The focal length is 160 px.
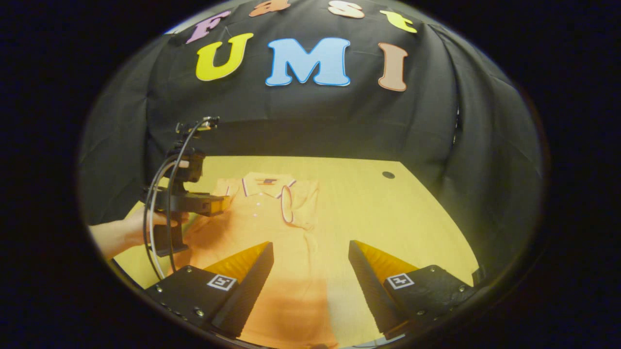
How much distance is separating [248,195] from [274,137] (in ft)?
1.144

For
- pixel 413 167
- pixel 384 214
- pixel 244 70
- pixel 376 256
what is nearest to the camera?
pixel 376 256

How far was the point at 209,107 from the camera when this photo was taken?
550 millimetres

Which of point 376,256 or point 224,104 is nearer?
point 376,256

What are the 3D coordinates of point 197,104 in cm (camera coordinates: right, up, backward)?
(-56.5, 41.7, -52.7)

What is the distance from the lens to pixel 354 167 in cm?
60.1

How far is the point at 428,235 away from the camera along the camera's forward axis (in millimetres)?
295

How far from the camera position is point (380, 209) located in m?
0.393

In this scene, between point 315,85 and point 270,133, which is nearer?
point 315,85

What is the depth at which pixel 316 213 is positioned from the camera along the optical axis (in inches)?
14.85

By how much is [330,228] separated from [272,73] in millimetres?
682

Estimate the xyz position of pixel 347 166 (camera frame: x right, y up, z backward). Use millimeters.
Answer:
(144, 55, -607)

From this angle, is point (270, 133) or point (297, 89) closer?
point (297, 89)

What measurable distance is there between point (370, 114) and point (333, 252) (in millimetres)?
615

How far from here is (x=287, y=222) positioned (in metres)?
0.336

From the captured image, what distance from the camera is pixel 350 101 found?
56.2 cm

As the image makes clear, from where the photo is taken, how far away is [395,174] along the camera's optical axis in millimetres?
567

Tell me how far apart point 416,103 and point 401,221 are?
620 millimetres

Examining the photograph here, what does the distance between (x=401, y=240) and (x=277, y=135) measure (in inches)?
24.74

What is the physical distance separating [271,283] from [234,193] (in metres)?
0.304

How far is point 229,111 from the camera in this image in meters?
0.575

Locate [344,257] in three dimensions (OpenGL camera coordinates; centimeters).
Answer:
(6.6, -18.0, -26.9)

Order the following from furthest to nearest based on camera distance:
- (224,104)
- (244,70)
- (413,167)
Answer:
(413,167), (224,104), (244,70)
